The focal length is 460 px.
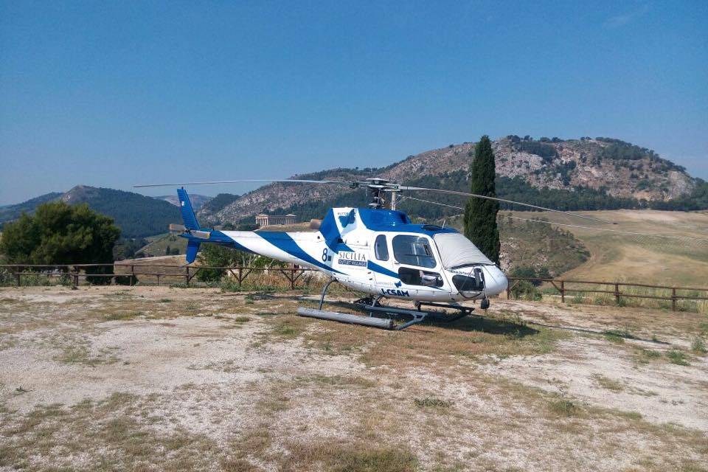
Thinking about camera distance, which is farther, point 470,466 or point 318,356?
point 318,356

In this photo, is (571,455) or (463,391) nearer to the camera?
(571,455)

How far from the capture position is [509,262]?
2303 inches

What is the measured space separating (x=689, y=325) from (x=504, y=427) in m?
10.8

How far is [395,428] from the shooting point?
5.86 metres

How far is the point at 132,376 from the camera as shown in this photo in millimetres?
7539

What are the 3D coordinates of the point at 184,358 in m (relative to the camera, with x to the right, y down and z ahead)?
(-3.15, 2.29, 8.59)

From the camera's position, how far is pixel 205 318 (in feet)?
40.5

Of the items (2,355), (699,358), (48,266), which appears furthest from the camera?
(48,266)

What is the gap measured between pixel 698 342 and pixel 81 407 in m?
12.8

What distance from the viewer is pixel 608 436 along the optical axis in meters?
5.91

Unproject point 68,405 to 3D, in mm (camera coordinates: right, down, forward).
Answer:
(-3851, 2297, 6230)

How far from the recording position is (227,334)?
34.7 feet

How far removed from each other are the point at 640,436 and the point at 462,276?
4.92m

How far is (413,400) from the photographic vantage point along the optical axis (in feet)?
22.6

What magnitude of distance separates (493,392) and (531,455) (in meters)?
2.04

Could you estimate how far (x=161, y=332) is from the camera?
34.5 feet

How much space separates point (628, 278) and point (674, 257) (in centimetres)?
1301

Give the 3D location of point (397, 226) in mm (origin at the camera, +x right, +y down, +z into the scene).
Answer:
(1095, -234, 11703)

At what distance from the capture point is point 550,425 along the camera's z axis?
6.16 metres

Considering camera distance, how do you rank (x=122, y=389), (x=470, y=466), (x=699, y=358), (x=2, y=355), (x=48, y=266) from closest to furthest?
(x=470, y=466) < (x=122, y=389) < (x=2, y=355) < (x=699, y=358) < (x=48, y=266)

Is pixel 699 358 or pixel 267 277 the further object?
pixel 267 277

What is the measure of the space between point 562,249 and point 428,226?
52.6m
